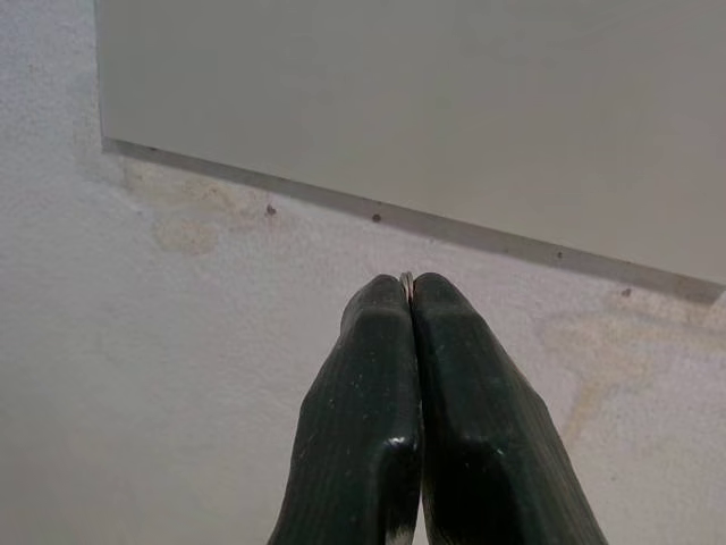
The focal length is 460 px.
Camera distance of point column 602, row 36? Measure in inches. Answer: 6 inches
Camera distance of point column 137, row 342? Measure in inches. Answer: 11 inches
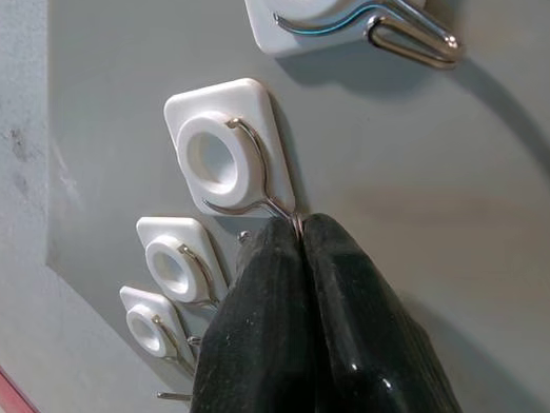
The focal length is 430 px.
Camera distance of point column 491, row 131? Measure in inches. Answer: 3 inches
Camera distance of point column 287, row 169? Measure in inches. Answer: 5 inches
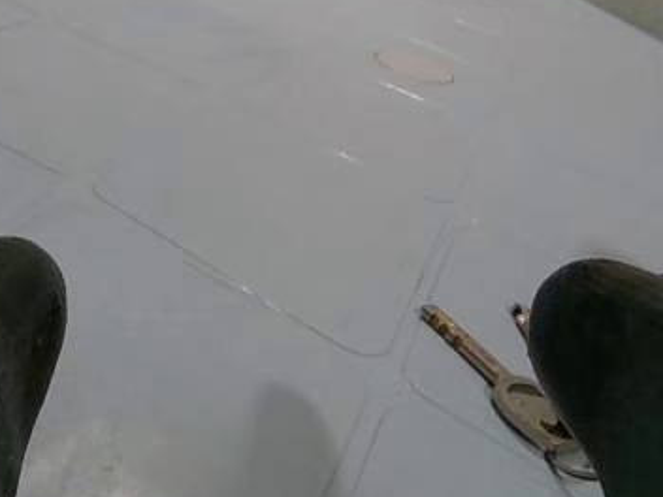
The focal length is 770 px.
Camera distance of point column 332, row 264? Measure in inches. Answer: 10 inches
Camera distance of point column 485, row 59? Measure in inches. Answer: 20 inches
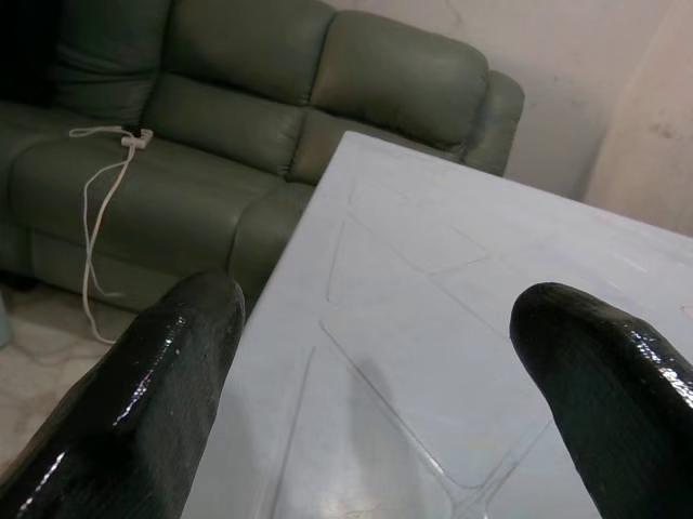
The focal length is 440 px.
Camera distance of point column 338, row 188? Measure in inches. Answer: 17 inches
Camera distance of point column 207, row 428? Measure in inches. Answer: 3 inches
